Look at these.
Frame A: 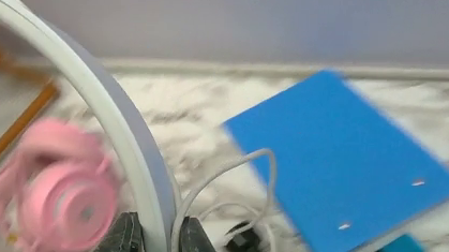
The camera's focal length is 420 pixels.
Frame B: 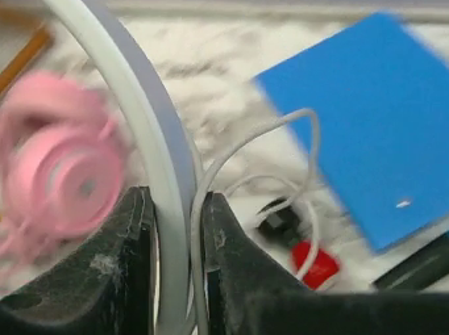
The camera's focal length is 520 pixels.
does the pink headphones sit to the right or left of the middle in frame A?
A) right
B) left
B
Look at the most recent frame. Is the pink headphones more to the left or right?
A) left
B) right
A
